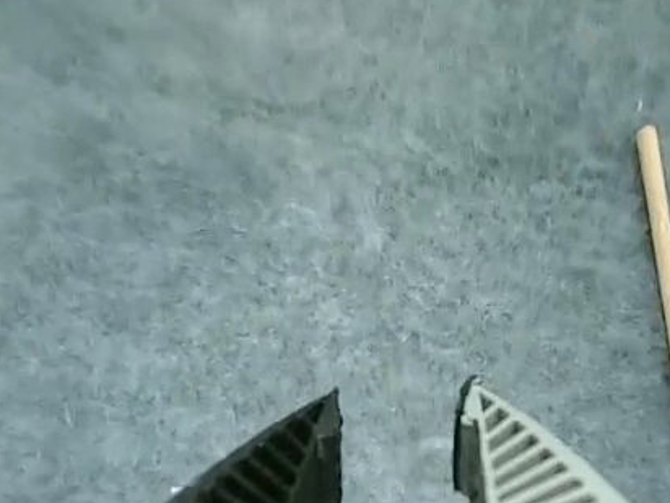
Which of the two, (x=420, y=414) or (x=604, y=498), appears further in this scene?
(x=420, y=414)

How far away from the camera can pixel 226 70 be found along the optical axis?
0.787 feet

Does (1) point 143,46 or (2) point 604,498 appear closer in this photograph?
(2) point 604,498

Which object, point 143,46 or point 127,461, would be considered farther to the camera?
point 143,46

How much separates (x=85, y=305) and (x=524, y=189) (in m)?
0.14

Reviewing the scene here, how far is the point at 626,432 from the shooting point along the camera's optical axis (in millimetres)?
203

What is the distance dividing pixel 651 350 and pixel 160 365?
147mm

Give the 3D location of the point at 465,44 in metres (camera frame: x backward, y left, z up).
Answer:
(-0.228, -0.040, 0.063)

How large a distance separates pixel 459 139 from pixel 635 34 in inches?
2.37

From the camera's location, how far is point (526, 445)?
110 millimetres

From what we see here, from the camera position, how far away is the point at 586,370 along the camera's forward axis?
20.7 cm

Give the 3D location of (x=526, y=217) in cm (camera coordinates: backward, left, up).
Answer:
(-21.7, -5.7, 1.0)

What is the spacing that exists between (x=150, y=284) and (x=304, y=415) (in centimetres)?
11.8

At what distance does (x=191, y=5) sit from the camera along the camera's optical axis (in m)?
0.25

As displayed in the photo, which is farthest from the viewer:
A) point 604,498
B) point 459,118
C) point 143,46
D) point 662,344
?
point 143,46

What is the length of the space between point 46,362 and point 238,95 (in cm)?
10.3

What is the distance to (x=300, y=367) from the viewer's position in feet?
0.72

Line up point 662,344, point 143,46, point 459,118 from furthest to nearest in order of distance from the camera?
point 143,46, point 459,118, point 662,344

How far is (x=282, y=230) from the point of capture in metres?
0.23

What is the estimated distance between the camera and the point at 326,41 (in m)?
0.24

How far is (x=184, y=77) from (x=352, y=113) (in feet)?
0.18

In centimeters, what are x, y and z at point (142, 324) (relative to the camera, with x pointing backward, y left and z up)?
(-23.1, 6.0, -2.3)

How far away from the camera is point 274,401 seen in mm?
221
